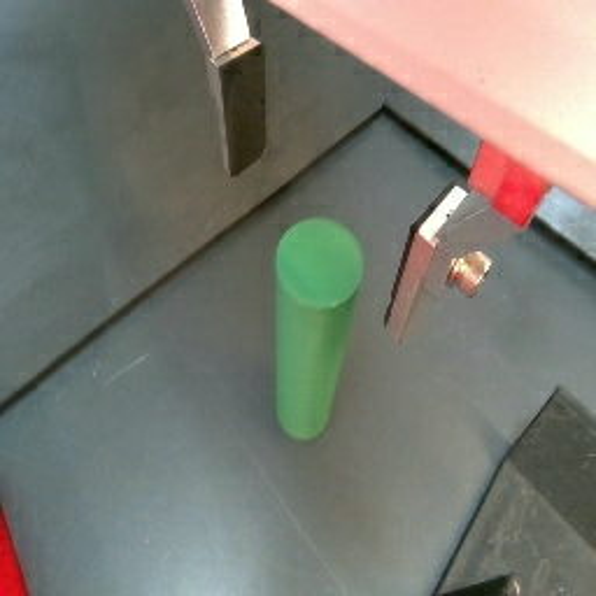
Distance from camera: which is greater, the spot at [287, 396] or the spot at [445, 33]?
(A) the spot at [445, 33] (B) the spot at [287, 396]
B

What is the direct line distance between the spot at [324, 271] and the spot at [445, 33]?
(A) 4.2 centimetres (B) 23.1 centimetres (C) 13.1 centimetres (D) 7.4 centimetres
D

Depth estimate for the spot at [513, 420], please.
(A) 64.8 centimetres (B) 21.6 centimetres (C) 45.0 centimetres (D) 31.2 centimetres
B

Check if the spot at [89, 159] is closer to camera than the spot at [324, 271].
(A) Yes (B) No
B

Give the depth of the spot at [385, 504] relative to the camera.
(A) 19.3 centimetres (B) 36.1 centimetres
A

